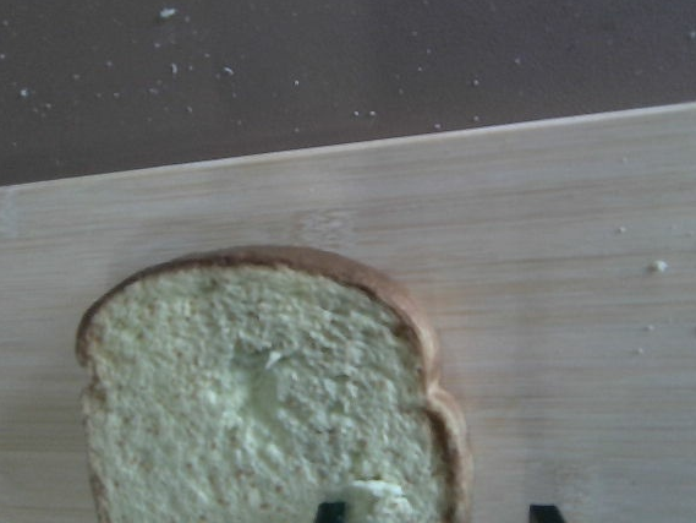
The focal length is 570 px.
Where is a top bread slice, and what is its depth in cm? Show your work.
Location: (263, 388)
Edges: (88, 385), (438, 385)
Size in the image = 438 − 88 = 350 px
Actual size ≈ 10.2 cm
Depth = focal length × actual size ÷ size in the image = 570 × 10.2 ÷ 350 = 16.6 cm
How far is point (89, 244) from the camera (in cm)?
18.0
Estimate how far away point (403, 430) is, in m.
0.146
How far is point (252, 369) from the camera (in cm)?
15.3
